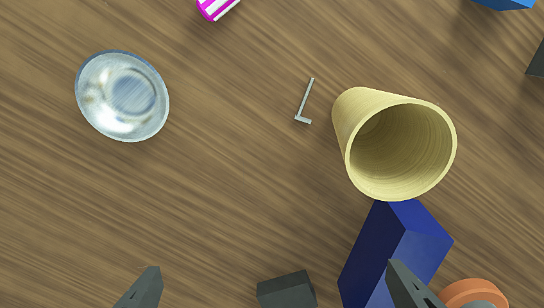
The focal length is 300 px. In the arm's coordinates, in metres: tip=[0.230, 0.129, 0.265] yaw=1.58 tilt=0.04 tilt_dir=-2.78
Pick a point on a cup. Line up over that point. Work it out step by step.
Cup: at (392, 142)
Going straight down, the gripper lands at: (272, 123)
Gap right in the picture ≈ 0.111 m
Gap up in the picture ≈ -0.008 m
Picture right, in the arm's axes = (cos(yaw), sin(yaw)) = (cos(1.58), sin(1.58)) = (-0.009, 1.000)
Picture up, in the arm's axes = (-sin(yaw), cos(yaw)) = (-1.000, -0.009)
Move = gap right × picture right + gap up × picture up = 0.111 × (-0.009, 1.000) + (-0.008) × (-1.000, -0.009) = (0.007, 0.111) m
New position = tip + move = (0.230, 0.129) + (0.007, 0.111) = (0.237, 0.240) m
Distance to move = √(0.007² + 0.111²) = 0.111 m
Lined up before moving (within 0.02 m)? 0.111 ≥ 0.02, so no
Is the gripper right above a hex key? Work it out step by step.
Hex key: at (303, 102)
Going straight down, the gripper lands at: (272, 123)
Gap right in the picture ≈ 0.032 m
Gap up in the picture ≈ 0.023 m
Picture right, in the arm's axes = (cos(yaw), sin(yaw)) = (cos(1.58), sin(1.58)) = (-0.009, 1.000)
Picture up, in the arm's axes = (-sin(yaw), cos(yaw)) = (-1.000, -0.009)
Move = gap right × picture right + gap up × picture up = 0.032 × (-0.009, 1.000) + 0.023 × (-1.000, -0.009) = (-0.023, 0.032) m
New position = tip + move = (0.230, 0.129) + (-0.023, 0.032) = (0.207, 0.161) m
Distance to move = √((-0.023)² + 0.032²) = 0.039 m
Lined up (within 0.02 m)? 0.039 ≥ 0.02, so no
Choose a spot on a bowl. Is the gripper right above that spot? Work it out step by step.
Bowl: at (122, 95)
Going straight down, the gripper lands at: (272, 123)
Gap right in the picture ≈ -0.152 m
Gap up in the picture ≈ 0.034 m
Picture right, in the arm's axes = (cos(yaw), sin(yaw)) = (cos(1.58), sin(1.58)) = (-0.009, 1.000)
Picture up, in the arm's axes = (-sin(yaw), cos(yaw)) = (-1.000, -0.009)
Move = gap right × picture right + gap up × picture up = -0.152 × (-0.009, 1.000) + 0.034 × (-1.000, -0.009) = (-0.033, -0.152) m
New position = tip + move = (0.230, 0.129) + (-0.033, -0.152) = (0.197, -0.023) m
Distance to move = √((-0.033)² + (-0.152)²) = 0.156 m
Lined up (within 0.02 m)? 0.156 ≥ 0.02, so no
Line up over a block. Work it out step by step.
Block: at (389, 240)
Going straight down, the gripper lands at: (272, 123)
Gap right in the picture ≈ 0.114 m
Gap up in the picture ≈ -0.108 m
Picture right, in the arm's axes = (cos(yaw), sin(yaw)) = (cos(1.58), sin(1.58)) = (-0.009, 1.000)
Picture up, in the arm's axes = (-sin(yaw), cos(yaw)) = (-1.000, -0.009)
Move = gap right × picture right + gap up × picture up = 0.114 × (-0.009, 1.000) + (-0.108) × (-1.000, -0.009) = (0.107, 0.115) m
New position = tip + move = (0.230, 0.129) + (0.107, 0.115) = (0.337, 0.244) m
Distance to move = √(0.107² + 0.115²) = 0.157 m
Lined up before moving (within 0.02 m)? 0.157 ≥ 0.02, so no
